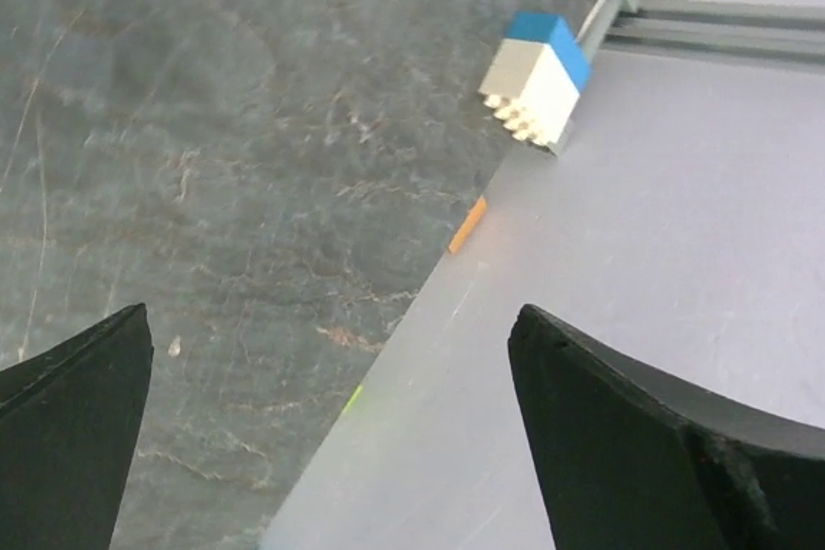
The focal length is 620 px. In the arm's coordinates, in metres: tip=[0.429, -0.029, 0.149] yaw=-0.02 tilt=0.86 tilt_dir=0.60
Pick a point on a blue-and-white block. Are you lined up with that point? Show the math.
Blue-and-white block: at (534, 77)
Spot straight below the gripper: (86, 180)
Error right in the picture ≈ 0.266 m
Error up in the picture ≈ 0.013 m
Picture right, in the arm's axes = (cos(yaw), sin(yaw)) = (cos(-0.02), sin(-0.02)) = (1.000, -0.020)
Picture up, in the arm's axes = (-sin(yaw), cos(yaw)) = (0.020, 1.000)
Move = error right × picture right + error up × picture up = 0.266 × (1.000, -0.020) + 0.013 × (0.020, 1.000) = (0.266, 0.008) m
New position = tip + move = (0.429, -0.029) + (0.266, 0.008) = (0.695, -0.021) m
Distance to move = √(0.266² + 0.008²) = 0.266 m
Lined up (within 0.02 m)? 0.266 ≥ 0.02, so no
